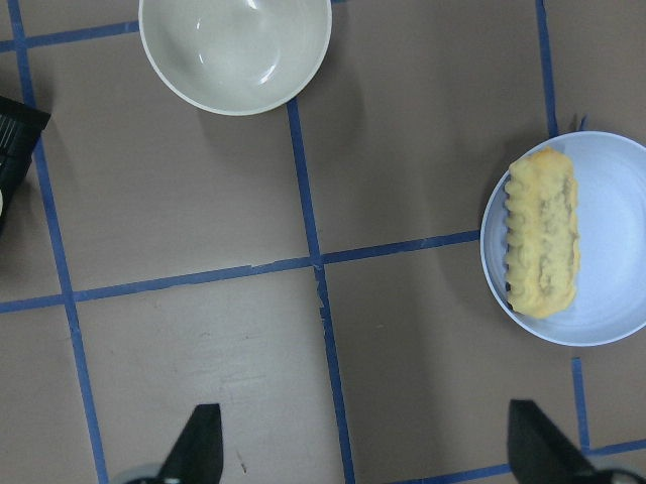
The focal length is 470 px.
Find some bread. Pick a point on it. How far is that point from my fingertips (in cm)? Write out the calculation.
Where the fingertips would meet: pixel (361, 411), depth ~ 16.0 cm
Bread: pixel (543, 257), depth ~ 40.4 cm
Ahead = object depth - fingertip depth = 40.4 - 16.0 = 24.4 cm
Right of the fingertips ~ 17.5 cm
Down from the fingertips ~ -4.4 cm
Distance = sqrt(ahead**2 + right**2 + down**2) = sqrt(24.4**2 + 17.5**2 + (-4.4)**2) = 30.3 cm
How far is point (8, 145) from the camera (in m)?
0.419
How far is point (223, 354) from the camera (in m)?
0.455
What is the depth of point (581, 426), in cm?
47.3
